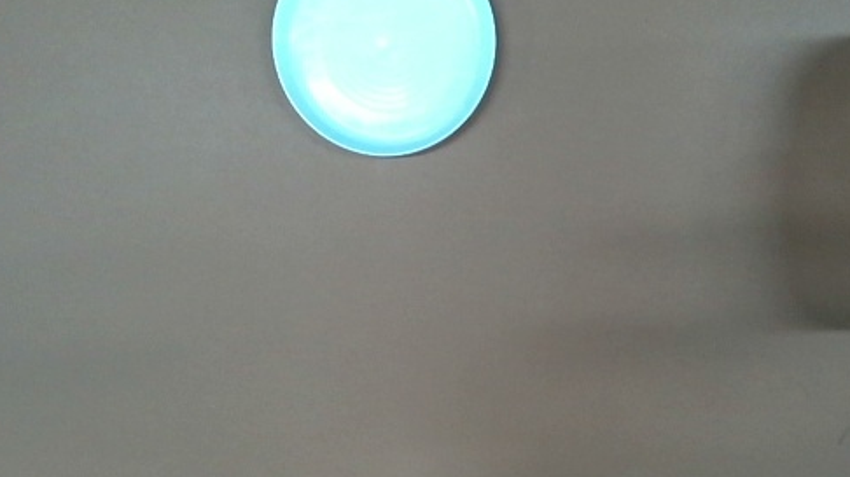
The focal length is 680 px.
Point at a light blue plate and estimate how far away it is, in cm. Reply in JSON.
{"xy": [385, 37], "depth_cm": 56.5}
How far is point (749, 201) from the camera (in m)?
0.593
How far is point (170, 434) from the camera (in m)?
0.632
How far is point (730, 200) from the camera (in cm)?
59.3
